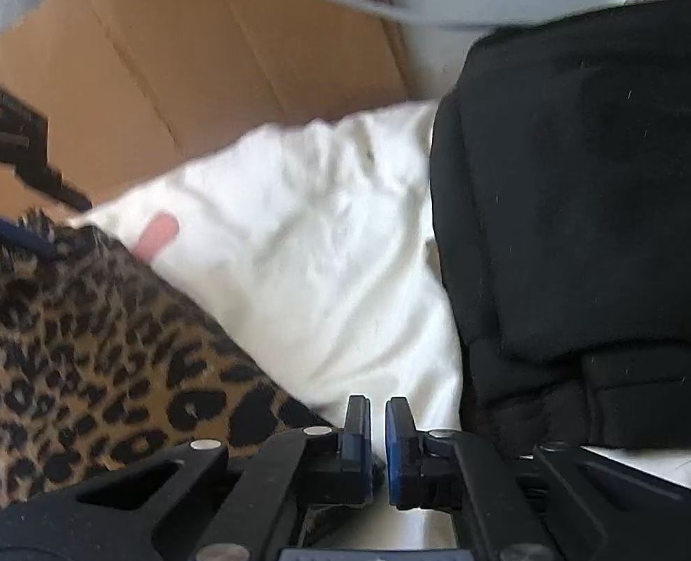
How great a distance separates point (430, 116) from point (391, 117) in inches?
1.30

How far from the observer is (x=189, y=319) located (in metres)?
0.27

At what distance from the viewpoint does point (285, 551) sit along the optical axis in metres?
0.06

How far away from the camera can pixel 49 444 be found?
0.774 feet

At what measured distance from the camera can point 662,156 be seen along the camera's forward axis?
0.643 feet

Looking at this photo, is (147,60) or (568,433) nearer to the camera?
(568,433)

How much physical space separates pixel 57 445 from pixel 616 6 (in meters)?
0.46

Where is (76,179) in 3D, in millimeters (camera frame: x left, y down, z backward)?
(318, -118, -544)

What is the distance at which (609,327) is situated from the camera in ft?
0.53

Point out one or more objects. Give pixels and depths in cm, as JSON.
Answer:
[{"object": "folded black garment", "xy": [664, 231], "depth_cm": 17.3}, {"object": "sheet", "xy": [316, 245], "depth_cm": 30.5}]

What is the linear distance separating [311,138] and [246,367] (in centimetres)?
19.3

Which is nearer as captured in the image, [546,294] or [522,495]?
[522,495]

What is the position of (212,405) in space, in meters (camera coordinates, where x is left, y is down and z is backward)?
(0.059, 0.055, -0.220)

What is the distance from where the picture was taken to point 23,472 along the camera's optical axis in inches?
8.97

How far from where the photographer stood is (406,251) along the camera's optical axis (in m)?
0.27

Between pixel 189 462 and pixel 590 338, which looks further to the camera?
pixel 590 338

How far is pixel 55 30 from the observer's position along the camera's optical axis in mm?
400

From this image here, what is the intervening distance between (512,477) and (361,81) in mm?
375
